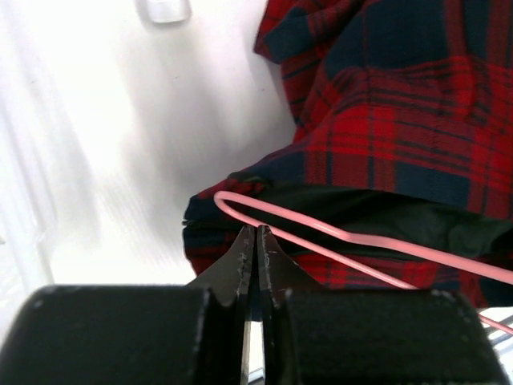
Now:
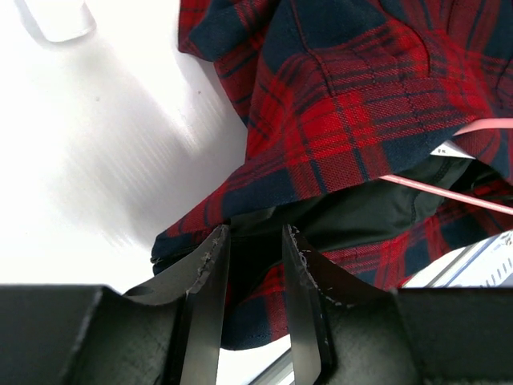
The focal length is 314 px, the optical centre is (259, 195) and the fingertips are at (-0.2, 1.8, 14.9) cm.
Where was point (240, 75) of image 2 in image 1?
[300, 79]
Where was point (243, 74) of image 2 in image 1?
[303, 79]
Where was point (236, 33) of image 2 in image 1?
[303, 40]
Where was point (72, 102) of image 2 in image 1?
[155, 75]
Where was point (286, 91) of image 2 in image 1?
[337, 98]
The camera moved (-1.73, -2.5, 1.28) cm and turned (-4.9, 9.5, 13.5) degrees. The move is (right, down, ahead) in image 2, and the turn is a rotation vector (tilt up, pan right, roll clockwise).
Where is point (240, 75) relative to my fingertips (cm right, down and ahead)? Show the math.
In image 1: (300, 79)
Lens distortion: small
Corrected for the turn = (300, 79) rotated by (4.9, -9.5, -13.5) degrees = (216, 47)
Disparity in y = 47 − 75 = -28 px
Pixels from centre = 47 − 195 = -148 px
Depth = (focal length × move down − pixels from centre × move ahead) / disparity = (314 × (-2.5) − (-148) × 1.28) / (-28) = (-785 − (-189.44)) / (-28) = -595.56 / (-28) = 21.3 cm
Right of the camera = (x − centre x) × depth / focal length = (240 − 259) × 21.3 / 314 = -1.3 cm
Down from the camera = (y − centre y) × depth / focal length = (75 − 195) × 21.3 / 314 = -8.1 cm
From the fingertips = (right, down, depth) − fingertips = (-1.3, -8.1, 21.3) − (-0.2, 1.8, 14.9) = (-1.1, -9.9, 6.4) cm
Between the fingers? no
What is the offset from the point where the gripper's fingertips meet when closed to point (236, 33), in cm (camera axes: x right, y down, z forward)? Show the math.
In image 1: (303, 40)
Lens distortion: small
Corrected for the turn = (303, 40) rotated by (4.9, -9.5, -13.5) degrees = (210, 5)
Disparity in y = 5 − 33 = -28 px
Pixels from centre = 5 − 195 = -190 px
Depth = (focal length × move down − pixels from centre × move ahead) / disparity = (314 × (-2.5) − (-190) × 1.28) / (-28) = (-785 − (-243.2)) / (-28) = -541.8 / (-28) = 19.3 cm
Right of the camera = (x − centre x) × depth / focal length = (236 − 259) × 19.3 / 314 = -1.4 cm
Down from the camera = (y − centre y) × depth / focal length = (33 − 195) × 19.3 / 314 = -10.0 cm
From the fingertips = (right, down, depth) − fingertips = (-1.4, -10.0, 19.3) − (-0.2, 1.8, 14.9) = (-1.2, -11.8, 4.4) cm
Between the fingers? no
